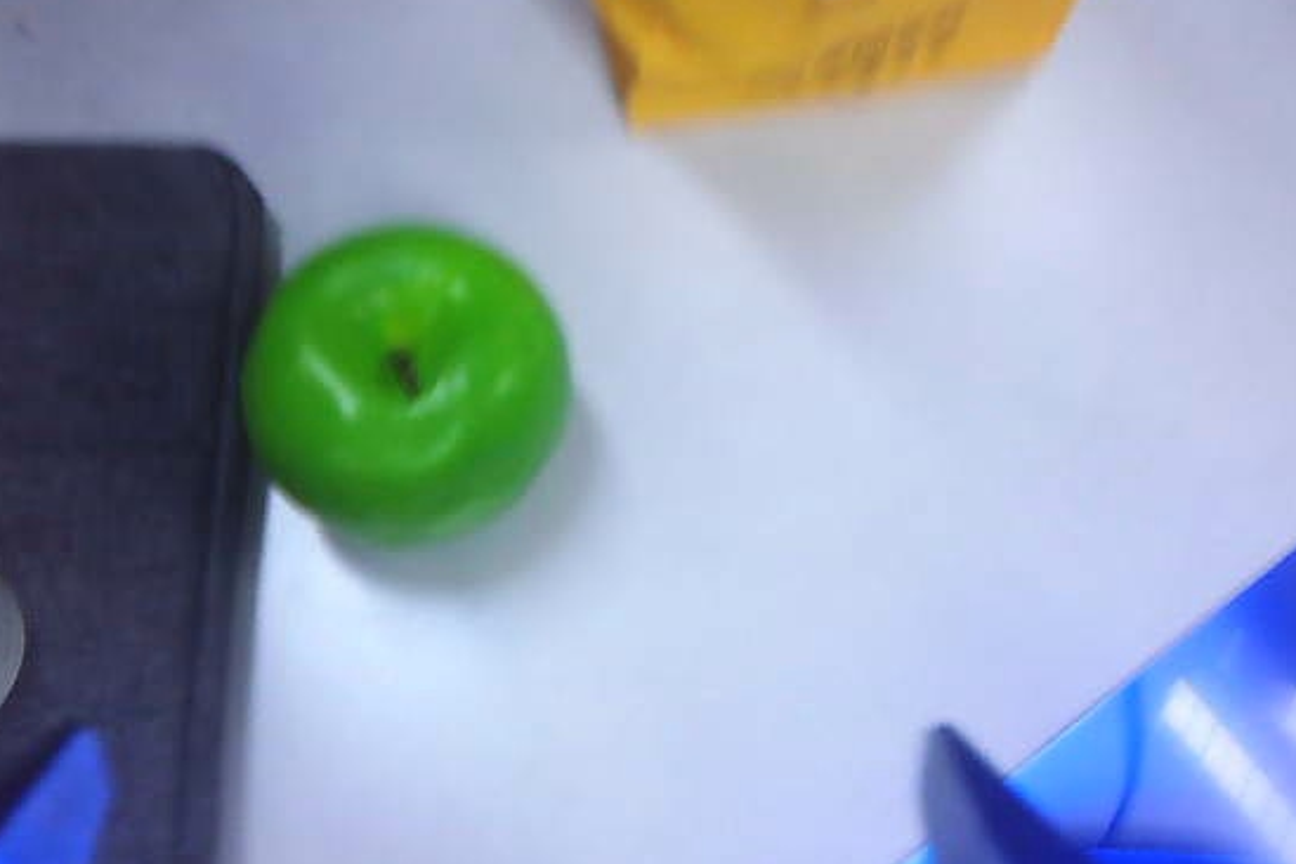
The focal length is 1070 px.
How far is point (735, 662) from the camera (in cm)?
28.6
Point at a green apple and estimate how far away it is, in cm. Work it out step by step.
Location: (407, 383)
Edges: (265, 312), (548, 454)
Apparent size = √((548 − 265)² + (454 − 312)²) = 317 px
True size ≈ 7.5 cm
Distance from the camera = focal length × true size ÷ apparent size = 1070 × 7.5 ÷ 317 = 25.3 cm
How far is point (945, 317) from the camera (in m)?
0.333
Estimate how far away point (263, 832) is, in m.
0.263
